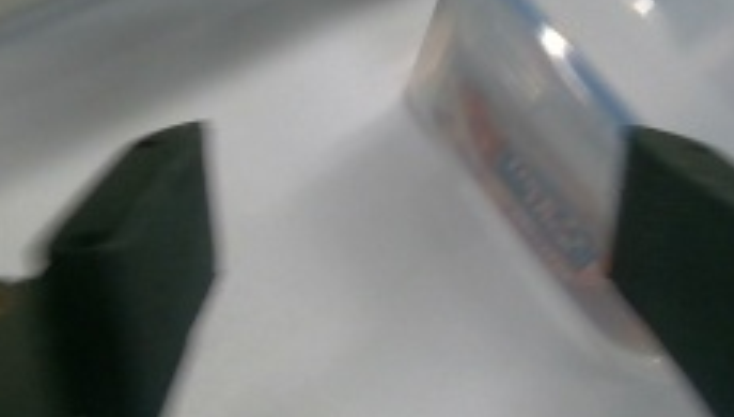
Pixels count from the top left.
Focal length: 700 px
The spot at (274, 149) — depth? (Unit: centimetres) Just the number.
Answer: 19.6
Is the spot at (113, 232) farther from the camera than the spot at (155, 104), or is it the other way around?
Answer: spot at (155, 104)
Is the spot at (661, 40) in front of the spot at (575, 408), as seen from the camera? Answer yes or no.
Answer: yes
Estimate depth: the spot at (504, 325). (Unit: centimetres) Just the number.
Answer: 18.6
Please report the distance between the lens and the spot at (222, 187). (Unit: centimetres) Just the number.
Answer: 18.8
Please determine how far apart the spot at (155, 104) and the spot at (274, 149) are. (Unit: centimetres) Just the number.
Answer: 3.5
